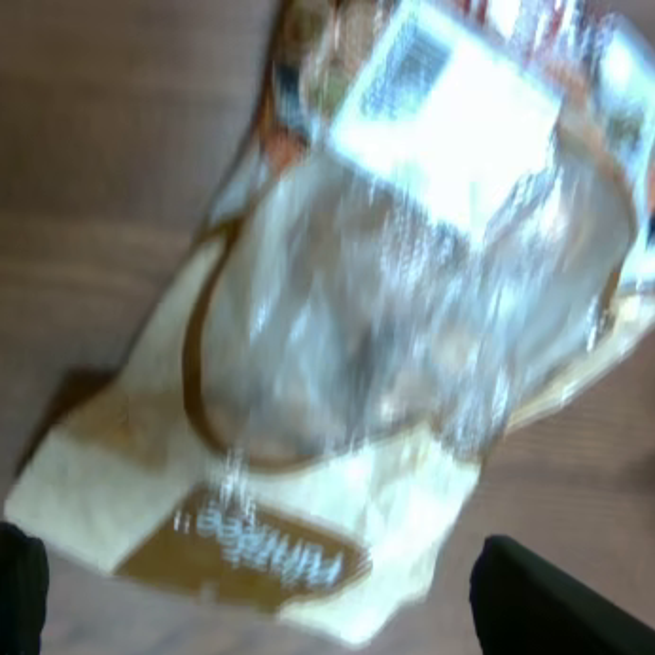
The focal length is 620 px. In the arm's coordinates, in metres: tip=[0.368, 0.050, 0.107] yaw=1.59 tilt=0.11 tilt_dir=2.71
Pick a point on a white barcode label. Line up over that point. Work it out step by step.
White barcode label: at (445, 122)
Where the gripper would land: (233, 340)
Error right in the image ≈ 0.052 m
Error up in the image ≈ 0.064 m
Image right, in the arm's axes = (cos(yaw), sin(yaw)) = (cos(1.59), sin(1.59)) = (-0.019, 1.000)
Image up, in the arm's axes = (-sin(yaw), cos(yaw)) = (-1.000, -0.019)
Move = error right * image right + error up * image up = 0.052 * (-0.019, 1.000) + 0.064 * (-1.000, -0.019) = (-0.065, 0.051) m
Goal = tip + move = (0.368, 0.050) + (-0.065, 0.051) = (0.303, 0.101) m
Distance to move = sqrt((-0.065)^2 + 0.051^2) = 0.083 m
Lined up to begin with (within 0.02 m)? 0.083 >= 0.02, so no
